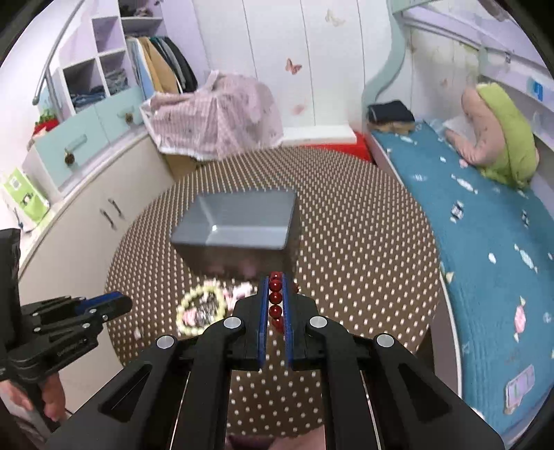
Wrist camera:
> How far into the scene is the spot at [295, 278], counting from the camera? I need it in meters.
0.254 meters.
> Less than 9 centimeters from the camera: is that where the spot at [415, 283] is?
No.
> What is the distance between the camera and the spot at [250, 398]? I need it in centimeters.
15.9 centimeters.
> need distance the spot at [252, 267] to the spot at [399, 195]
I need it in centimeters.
27.7 centimeters.
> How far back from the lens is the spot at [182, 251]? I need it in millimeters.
244 millimeters.
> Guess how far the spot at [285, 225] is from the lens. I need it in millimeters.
314 millimeters.
